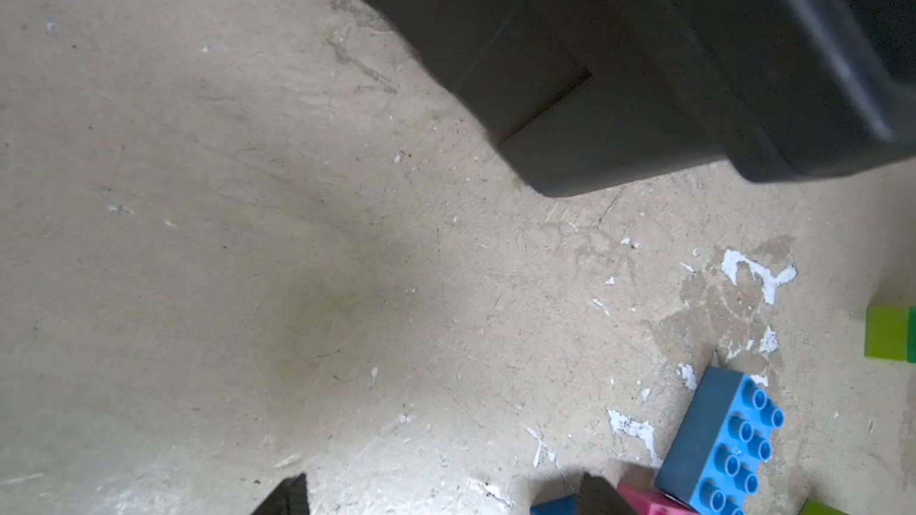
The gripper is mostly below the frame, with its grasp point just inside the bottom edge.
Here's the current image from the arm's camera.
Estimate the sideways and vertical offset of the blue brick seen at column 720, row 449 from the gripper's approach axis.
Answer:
Right 124 millimetres and down 61 millimetres
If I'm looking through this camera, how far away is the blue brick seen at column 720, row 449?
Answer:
182 millimetres
